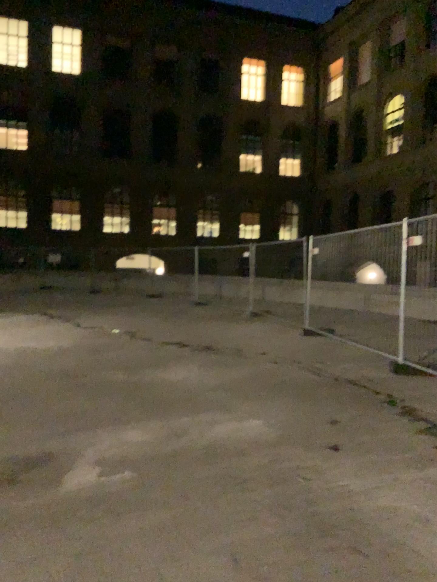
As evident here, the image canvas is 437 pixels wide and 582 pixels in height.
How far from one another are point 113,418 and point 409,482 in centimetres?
232

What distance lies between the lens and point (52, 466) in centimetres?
310

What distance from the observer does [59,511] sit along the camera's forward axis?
8.23 feet

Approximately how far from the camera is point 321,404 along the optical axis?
457 centimetres

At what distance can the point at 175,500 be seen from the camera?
2.63 metres

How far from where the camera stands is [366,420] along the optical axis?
13.5ft

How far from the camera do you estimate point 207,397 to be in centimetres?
474

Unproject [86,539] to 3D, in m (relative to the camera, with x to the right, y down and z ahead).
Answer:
(-0.61, 1.18, 2.26)

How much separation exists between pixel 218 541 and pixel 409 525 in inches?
37.8

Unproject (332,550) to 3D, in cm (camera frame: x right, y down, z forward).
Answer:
(51, 118, 217)

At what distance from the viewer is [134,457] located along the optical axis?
10.7ft

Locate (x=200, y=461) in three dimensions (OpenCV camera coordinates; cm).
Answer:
(-11, 115, 318)

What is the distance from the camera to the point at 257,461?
3189 mm

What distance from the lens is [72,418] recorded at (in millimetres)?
4062
